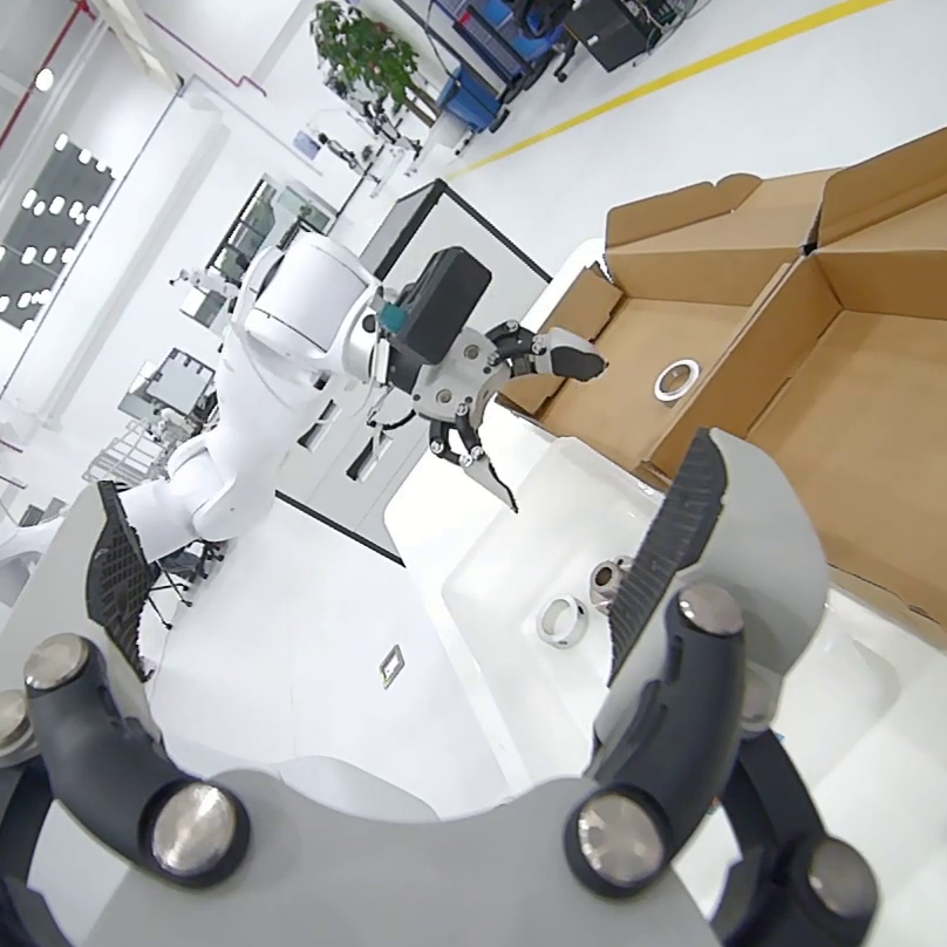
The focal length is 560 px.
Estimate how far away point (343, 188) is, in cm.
552.7
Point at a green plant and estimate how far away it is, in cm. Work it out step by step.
Location: (361, 52)
Edges: (312, 24), (412, 82)
Size in pixels = sqrt((412 - 312)^2 + (82 - 24)^2) = 116 px
True size ≈ 99.7 cm
Distance from the camera = focal length * true size / size in pixels = 560 * 99.7 / 116 = 481.3 cm
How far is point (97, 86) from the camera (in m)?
5.075
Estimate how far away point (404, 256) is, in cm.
112.8
